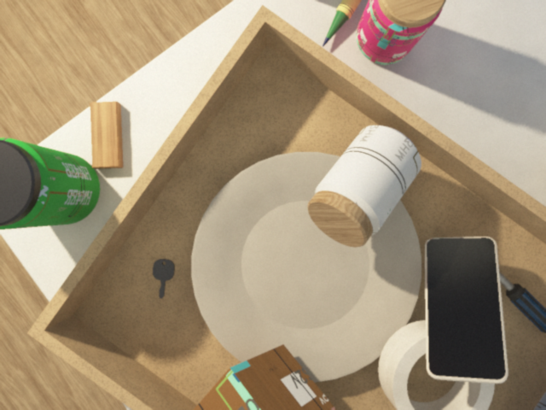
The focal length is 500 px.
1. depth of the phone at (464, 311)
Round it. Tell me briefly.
Estimated at 19 inches.
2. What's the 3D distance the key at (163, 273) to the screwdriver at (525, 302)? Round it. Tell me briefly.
I'd say 16 inches.
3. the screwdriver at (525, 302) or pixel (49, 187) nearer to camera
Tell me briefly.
Pixel (49, 187) is closest.
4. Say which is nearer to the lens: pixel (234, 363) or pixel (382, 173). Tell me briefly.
It looks like pixel (382, 173) is nearer.
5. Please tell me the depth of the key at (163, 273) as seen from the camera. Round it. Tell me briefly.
Estimated at 22 inches.
